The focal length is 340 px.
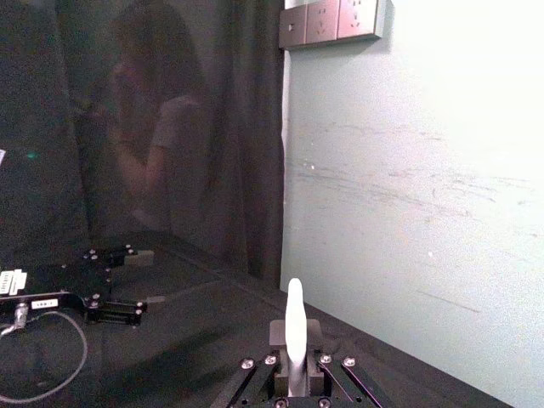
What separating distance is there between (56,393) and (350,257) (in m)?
0.650

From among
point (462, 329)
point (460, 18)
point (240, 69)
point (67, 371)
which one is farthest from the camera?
point (240, 69)

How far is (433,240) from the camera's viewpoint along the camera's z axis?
696mm

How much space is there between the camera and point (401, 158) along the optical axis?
71.7 centimetres

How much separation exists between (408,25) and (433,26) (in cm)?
5.1

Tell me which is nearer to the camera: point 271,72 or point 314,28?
point 314,28

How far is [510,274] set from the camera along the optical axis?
611mm

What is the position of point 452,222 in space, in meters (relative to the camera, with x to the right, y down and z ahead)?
(0.363, 0.035, 0.666)

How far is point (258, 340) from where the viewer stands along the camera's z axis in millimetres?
459

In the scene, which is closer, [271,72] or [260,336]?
[260,336]

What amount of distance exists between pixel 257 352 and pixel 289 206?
1.831 ft

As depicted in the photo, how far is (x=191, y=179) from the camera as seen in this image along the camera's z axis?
2.864 feet

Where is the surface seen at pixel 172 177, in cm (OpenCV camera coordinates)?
(-25.3, -7.0, 85.2)

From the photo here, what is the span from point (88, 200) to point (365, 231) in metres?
0.649

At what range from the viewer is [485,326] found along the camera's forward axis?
25.64 inches

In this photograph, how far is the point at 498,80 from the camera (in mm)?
580

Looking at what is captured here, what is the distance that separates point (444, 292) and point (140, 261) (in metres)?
0.605

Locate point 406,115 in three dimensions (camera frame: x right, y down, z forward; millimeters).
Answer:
(283, -187, 697)

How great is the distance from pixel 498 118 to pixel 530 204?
0.526ft

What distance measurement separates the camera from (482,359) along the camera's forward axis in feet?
2.179

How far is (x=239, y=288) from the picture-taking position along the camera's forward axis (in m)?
0.595

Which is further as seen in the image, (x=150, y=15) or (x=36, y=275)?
(x=150, y=15)

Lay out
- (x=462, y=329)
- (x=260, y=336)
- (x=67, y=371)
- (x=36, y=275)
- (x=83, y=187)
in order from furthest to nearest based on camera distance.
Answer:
(x=83, y=187) → (x=462, y=329) → (x=260, y=336) → (x=67, y=371) → (x=36, y=275)
